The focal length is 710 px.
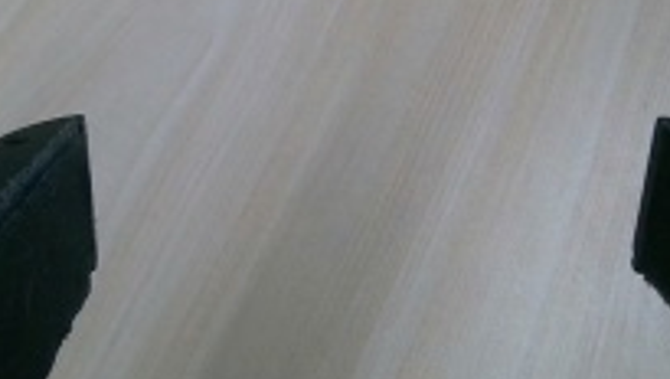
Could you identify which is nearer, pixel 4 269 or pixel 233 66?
pixel 4 269

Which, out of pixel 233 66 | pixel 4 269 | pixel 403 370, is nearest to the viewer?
pixel 4 269

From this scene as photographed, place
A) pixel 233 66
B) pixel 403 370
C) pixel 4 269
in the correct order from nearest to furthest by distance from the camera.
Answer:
pixel 4 269 → pixel 403 370 → pixel 233 66

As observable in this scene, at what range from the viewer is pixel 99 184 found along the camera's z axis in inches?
8.05

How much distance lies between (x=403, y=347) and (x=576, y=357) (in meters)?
0.049

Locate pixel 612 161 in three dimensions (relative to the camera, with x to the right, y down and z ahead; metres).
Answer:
(0.087, -0.009, 0.226)

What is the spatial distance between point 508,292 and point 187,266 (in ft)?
0.300

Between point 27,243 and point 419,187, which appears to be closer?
point 27,243

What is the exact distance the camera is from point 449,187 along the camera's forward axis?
0.217 m

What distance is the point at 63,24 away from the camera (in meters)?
0.219

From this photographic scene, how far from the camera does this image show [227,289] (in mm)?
200

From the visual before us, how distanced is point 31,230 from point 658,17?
0.758ft

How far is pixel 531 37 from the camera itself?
0.237 meters

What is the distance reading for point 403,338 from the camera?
202 mm

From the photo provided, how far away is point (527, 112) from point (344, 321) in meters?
0.089

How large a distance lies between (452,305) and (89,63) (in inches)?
5.16

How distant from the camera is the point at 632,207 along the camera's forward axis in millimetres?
222

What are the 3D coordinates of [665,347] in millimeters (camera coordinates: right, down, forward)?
(93, 44, 210)

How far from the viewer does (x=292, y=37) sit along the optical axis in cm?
22.6

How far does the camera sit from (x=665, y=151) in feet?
0.299

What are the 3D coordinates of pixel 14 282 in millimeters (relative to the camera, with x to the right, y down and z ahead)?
(-33, 10, 73)

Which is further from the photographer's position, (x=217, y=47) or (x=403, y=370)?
(x=217, y=47)

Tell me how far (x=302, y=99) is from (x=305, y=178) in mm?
26
